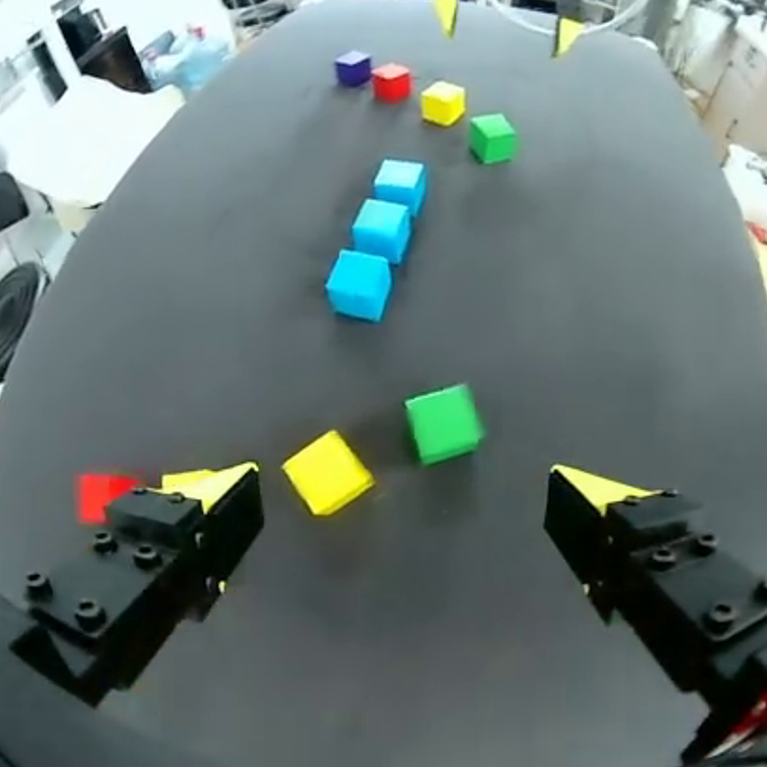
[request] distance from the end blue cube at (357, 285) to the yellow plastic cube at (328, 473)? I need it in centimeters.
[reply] around 10.7 centimeters
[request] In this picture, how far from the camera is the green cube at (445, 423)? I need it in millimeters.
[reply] around 191 millimeters
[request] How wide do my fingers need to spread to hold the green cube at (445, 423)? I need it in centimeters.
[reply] around 3.2 centimeters
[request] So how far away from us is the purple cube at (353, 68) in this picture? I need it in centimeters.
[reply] around 36.9 centimeters
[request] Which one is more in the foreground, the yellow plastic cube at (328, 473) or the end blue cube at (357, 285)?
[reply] the yellow plastic cube
